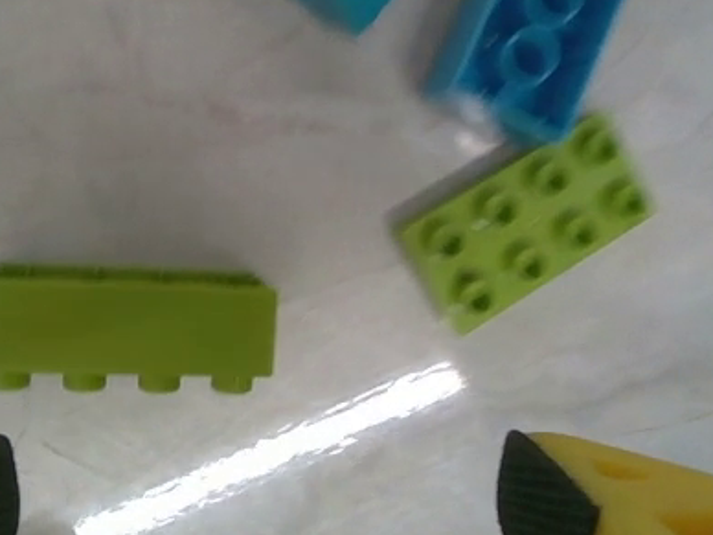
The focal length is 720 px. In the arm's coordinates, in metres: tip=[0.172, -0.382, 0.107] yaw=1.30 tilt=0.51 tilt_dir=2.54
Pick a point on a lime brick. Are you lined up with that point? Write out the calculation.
Lime brick: pixel (122, 326)
Where the gripper would land: (205, 373)
Gap right in the image ≈ -0.017 m
Gap up in the image ≈ 0.011 m
Image right, in the arm's axes = (cos(yaw), sin(yaw)) = (cos(1.30), sin(1.30)) = (0.267, 0.964)
Image up, in the arm's axes = (-sin(yaw), cos(yaw)) = (-0.964, 0.267)
Move = gap right × image right + gap up × image up = -0.017 × (0.267, 0.964) + 0.011 × (-0.964, 0.267) = (-0.015, -0.013) m
Goal = tip + move = (0.172, -0.382) + (-0.015, -0.013) = (0.157, -0.395) m
Distance to move = √((-0.015)² + (-0.013)²) = 0.01985 m
Lined up (within 0.02 m)? 0.01985 < 0.02, so yes
